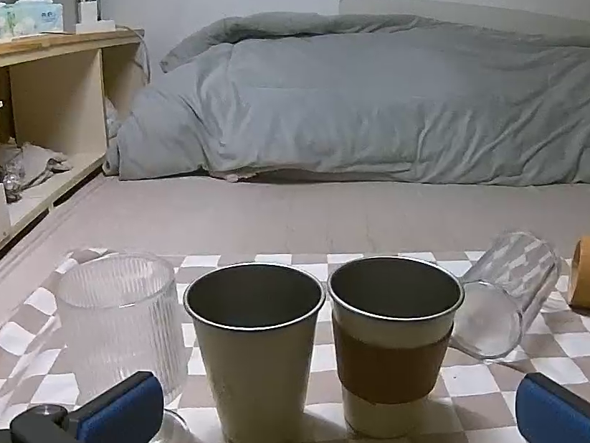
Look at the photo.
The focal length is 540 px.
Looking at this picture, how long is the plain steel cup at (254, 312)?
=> Looks like 4.7 in.
